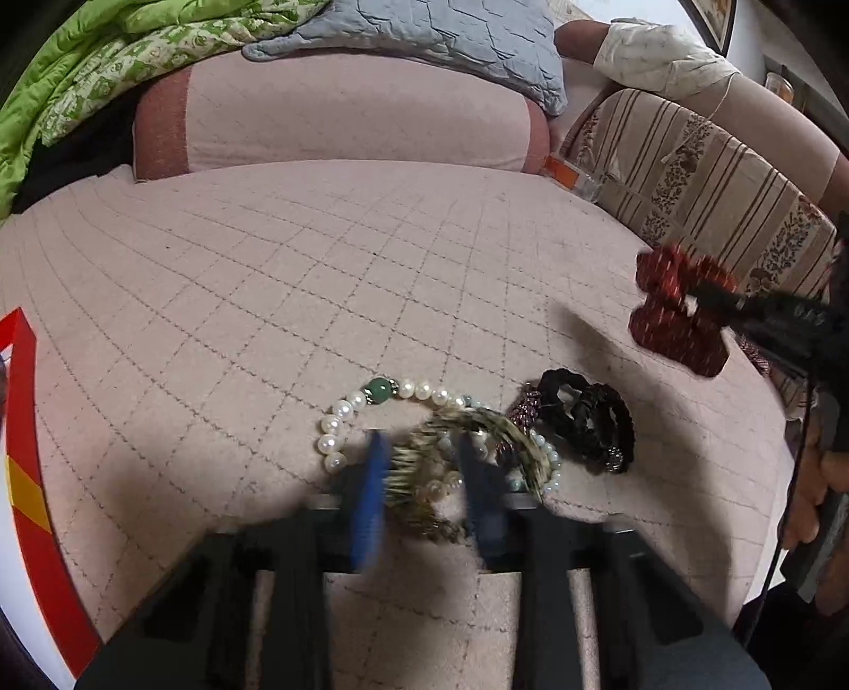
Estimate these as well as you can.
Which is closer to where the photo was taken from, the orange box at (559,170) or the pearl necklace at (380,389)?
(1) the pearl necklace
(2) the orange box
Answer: 1
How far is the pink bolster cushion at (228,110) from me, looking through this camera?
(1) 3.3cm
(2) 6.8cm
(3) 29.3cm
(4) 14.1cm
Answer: 3
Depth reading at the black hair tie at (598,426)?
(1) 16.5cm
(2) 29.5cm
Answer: 1
